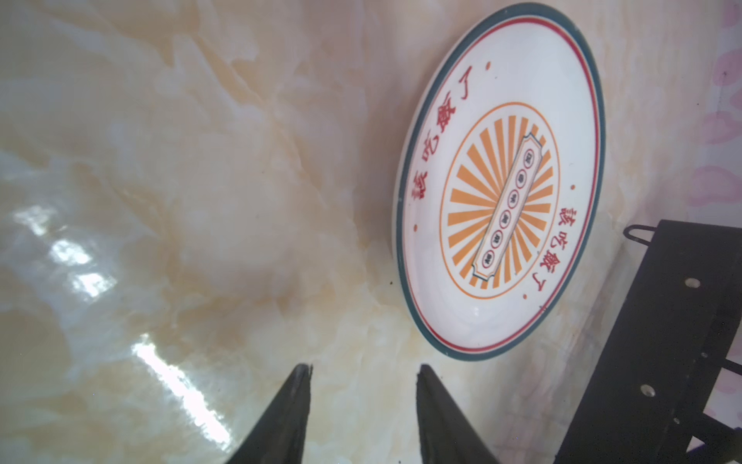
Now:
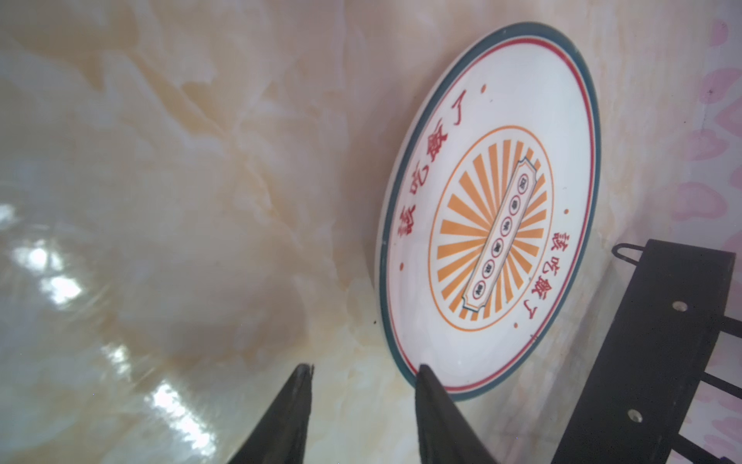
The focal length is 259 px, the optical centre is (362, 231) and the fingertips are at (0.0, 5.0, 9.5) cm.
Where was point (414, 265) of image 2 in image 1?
[426, 229]
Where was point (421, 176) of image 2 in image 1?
[432, 145]
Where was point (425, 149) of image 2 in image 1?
[435, 119]
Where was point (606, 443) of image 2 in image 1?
[619, 417]
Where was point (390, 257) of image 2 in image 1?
[405, 217]
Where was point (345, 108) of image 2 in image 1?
[364, 84]
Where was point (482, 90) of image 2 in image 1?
[487, 67]
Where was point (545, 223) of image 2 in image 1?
[551, 198]
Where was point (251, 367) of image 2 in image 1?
[284, 313]
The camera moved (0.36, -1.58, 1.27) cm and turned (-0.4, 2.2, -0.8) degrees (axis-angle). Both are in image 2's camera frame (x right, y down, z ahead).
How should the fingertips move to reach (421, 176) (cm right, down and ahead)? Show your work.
Same point in image 1: (432, 145)
Lens distortion: small, but non-square pixels can throw off triangulation
Estimated depth ~ 10.9 cm
Right of the camera ~ 2.5 cm
Down from the camera ~ -2.1 cm
From the fingertips = (right, down, depth) - fingertips = (2.5, -2.1, 10.9) - (0.0, 5.0, 9.5) = (2.5, -7.1, 1.4) cm
If I closed now, would that point be between the fingertips? no
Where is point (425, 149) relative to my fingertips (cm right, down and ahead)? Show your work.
Same point in image 1: (435, 119)
Lens distortion: small, but non-square pixels can throw off triangulation
Estimated depth ~ 10.5 cm
Right of the camera ~ 2.6 cm
Down from the camera ~ -3.1 cm
From the fingertips = (right, down, depth) - fingertips = (2.6, -3.1, 10.5) - (0.0, 5.0, 9.5) = (2.6, -8.1, 1.0) cm
If I closed now, would that point be between the fingertips? no
